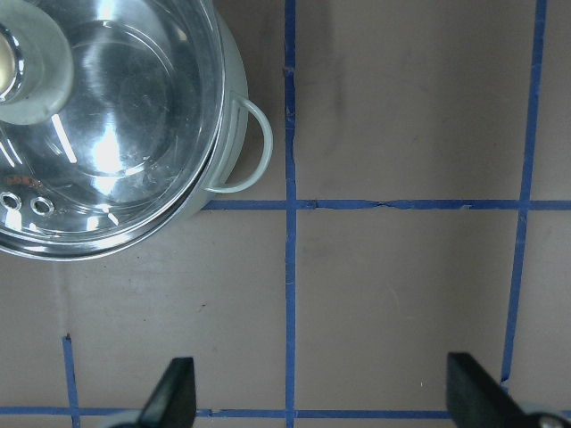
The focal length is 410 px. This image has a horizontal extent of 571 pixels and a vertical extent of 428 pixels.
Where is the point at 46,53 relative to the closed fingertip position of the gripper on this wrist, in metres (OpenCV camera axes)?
(-0.146, -0.147, 0.071)

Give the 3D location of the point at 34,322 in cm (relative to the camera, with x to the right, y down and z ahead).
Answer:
(-27.4, 11.8, 44.8)

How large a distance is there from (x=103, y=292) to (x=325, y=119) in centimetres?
29.3

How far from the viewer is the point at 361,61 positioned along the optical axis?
1.296ft

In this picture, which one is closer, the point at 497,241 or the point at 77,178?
the point at 77,178

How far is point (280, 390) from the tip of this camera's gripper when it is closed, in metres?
0.327

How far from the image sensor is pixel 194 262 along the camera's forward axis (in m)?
0.433

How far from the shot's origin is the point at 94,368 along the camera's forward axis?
456 mm

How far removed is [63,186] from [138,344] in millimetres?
197

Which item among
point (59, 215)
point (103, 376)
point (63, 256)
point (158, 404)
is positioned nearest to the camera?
point (158, 404)

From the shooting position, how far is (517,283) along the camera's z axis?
43.1cm

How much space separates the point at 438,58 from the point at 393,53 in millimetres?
43

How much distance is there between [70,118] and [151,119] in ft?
0.234

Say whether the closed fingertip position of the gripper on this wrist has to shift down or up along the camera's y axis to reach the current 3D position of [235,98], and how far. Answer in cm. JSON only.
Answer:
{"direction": "up", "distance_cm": 13.7}

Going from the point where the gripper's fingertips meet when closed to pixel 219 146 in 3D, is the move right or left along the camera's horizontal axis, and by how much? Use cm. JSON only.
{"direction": "left", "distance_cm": 5.8}

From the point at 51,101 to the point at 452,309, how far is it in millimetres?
404

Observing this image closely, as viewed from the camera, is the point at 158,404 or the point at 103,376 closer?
the point at 158,404

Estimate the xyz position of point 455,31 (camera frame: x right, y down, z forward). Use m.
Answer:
(0.158, -0.172, 0.389)

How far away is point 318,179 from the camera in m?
0.415

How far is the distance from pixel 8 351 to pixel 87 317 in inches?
4.01

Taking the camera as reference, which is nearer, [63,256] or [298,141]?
[63,256]

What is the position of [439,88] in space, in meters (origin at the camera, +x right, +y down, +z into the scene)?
(0.146, -0.120, 0.398)

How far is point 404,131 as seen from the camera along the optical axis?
1.331 feet

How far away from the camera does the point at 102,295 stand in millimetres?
441

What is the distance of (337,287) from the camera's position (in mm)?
435

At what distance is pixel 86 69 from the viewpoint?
363 mm

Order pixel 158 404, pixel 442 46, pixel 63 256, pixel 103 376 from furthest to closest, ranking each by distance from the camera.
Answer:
1. pixel 103 376
2. pixel 442 46
3. pixel 63 256
4. pixel 158 404
